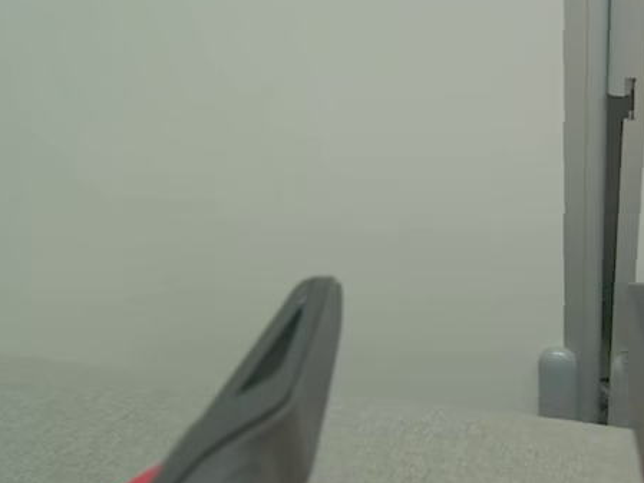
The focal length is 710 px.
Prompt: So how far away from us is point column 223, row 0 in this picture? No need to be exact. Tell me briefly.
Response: Seen from the camera, point column 223, row 0 lies at a depth of 67 cm.

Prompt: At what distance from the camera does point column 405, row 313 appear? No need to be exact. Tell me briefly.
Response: Measured from the camera, point column 405, row 313 is 71 cm away.

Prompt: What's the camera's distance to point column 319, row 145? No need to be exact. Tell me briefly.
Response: The distance between the lens and point column 319, row 145 is 68 cm.

